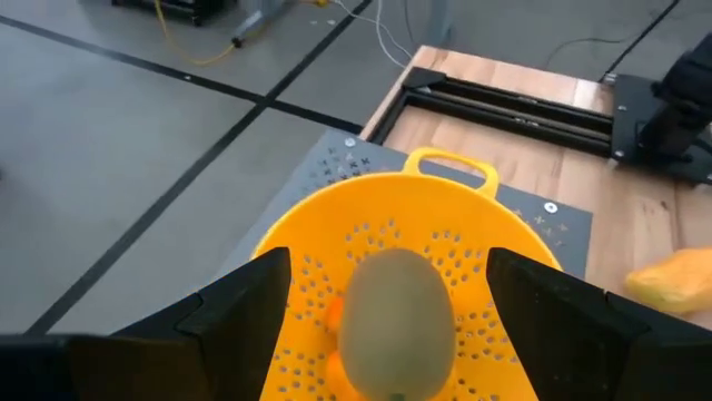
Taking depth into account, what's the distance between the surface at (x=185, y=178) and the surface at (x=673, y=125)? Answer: Approximately 1.678m.
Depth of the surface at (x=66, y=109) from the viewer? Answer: It's roughly 1.958m from the lens.
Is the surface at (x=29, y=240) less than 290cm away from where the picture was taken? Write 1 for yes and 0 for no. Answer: 1
